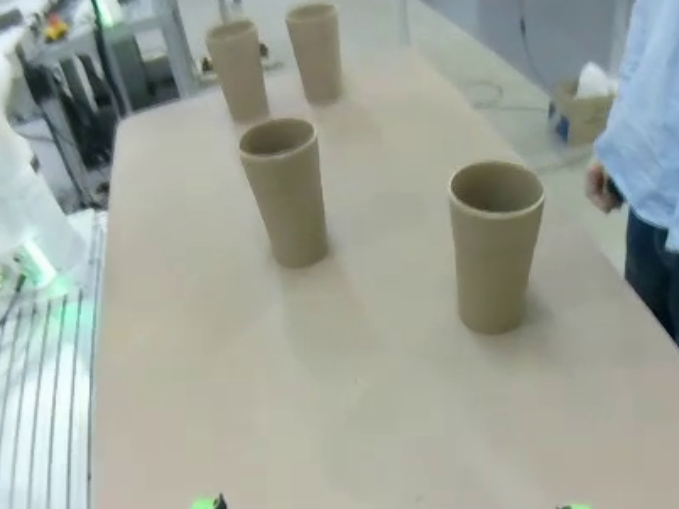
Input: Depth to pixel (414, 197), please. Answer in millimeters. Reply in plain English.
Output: Estimated at 803 millimetres.
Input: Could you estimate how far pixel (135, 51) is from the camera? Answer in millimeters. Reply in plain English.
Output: Somewhere near 2721 millimetres.
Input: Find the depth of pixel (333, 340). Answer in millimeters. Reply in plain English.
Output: Roughly 630 millimetres.
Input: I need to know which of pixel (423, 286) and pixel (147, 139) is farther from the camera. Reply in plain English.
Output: It's pixel (147, 139).
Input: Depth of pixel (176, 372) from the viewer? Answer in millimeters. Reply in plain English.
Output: 626 millimetres.
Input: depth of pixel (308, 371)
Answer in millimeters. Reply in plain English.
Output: Somewhere near 606 millimetres.
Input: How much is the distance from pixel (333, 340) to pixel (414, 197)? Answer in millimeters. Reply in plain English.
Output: ~263 millimetres
